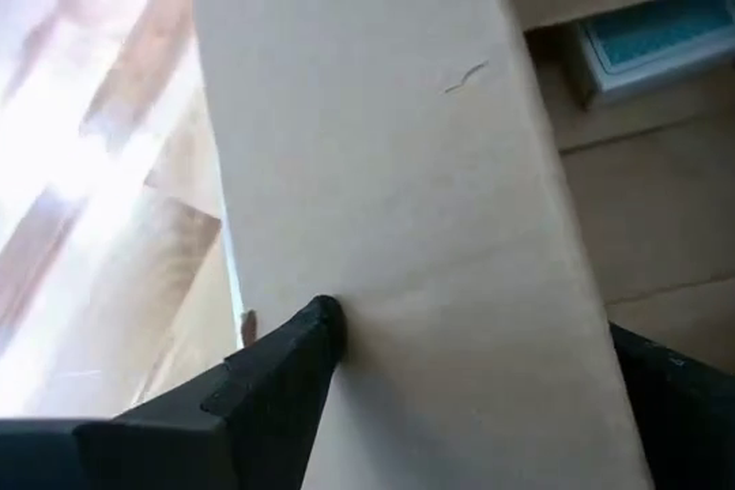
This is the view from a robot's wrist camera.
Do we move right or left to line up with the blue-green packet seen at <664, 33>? right
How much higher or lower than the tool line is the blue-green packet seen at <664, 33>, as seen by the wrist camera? 7.8 centimeters up
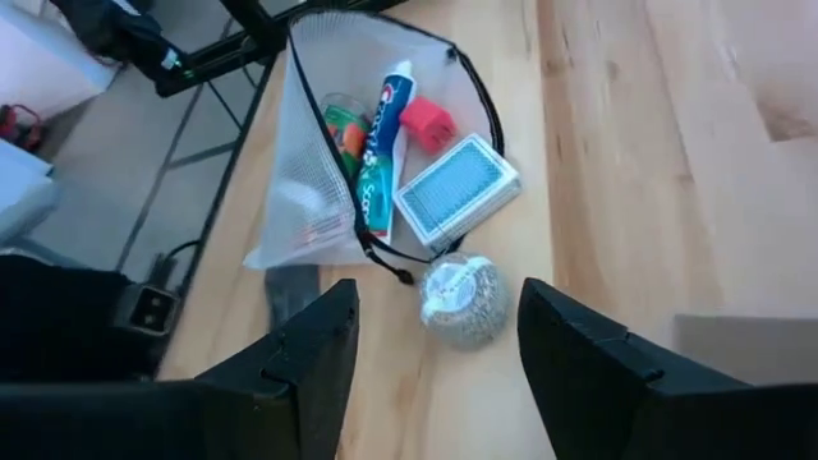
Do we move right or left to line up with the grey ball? right
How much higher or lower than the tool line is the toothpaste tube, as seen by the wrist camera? 0.3 centimeters up
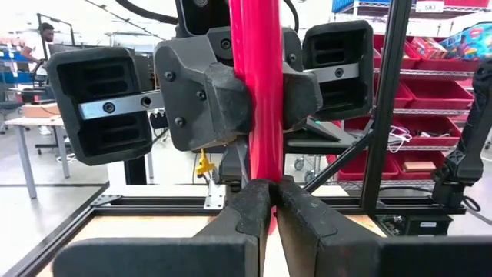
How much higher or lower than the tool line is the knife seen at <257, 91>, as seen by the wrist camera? 4.2 centimeters up
